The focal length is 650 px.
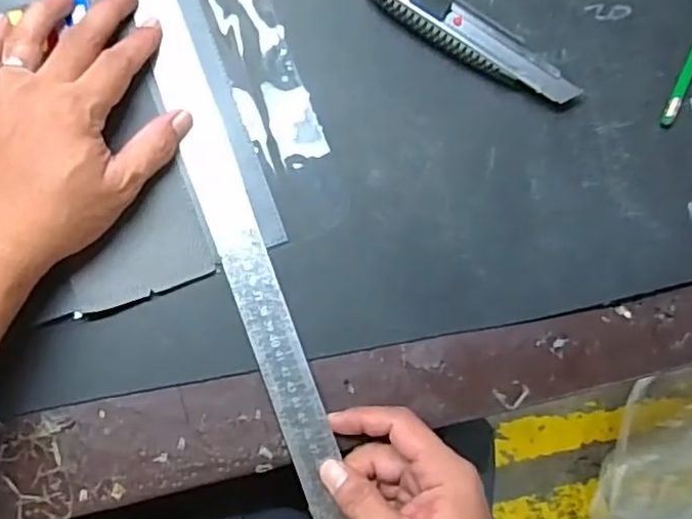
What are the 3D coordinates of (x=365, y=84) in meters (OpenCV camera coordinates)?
(0.013, -0.114, 0.428)

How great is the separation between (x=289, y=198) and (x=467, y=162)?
0.119 metres

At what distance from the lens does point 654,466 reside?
1.197 metres

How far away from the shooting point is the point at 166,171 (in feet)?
1.300

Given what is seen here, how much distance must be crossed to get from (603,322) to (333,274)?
0.599 feet

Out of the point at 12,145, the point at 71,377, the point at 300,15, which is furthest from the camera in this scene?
the point at 300,15

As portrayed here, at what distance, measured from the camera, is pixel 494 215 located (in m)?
0.422

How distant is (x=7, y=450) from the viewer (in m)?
0.369

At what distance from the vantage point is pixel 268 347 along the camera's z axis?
15.43 inches

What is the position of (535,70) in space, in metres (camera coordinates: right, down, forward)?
(0.123, -0.122, 0.426)

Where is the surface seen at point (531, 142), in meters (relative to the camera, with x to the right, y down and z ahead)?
(0.123, -0.077, 0.435)

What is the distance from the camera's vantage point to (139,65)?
0.388 m

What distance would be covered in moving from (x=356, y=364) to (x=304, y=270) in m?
0.068

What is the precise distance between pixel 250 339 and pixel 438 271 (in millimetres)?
126

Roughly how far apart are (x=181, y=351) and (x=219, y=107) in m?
0.154

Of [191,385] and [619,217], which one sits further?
[619,217]

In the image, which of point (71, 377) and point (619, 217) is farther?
point (619, 217)

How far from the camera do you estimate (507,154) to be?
431 mm

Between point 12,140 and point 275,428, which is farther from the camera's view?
point 275,428

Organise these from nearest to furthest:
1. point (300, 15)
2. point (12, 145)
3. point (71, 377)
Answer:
point (12, 145), point (71, 377), point (300, 15)

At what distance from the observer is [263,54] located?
418 mm

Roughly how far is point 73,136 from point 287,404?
0.195 m

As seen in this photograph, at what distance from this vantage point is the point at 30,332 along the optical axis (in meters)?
0.376
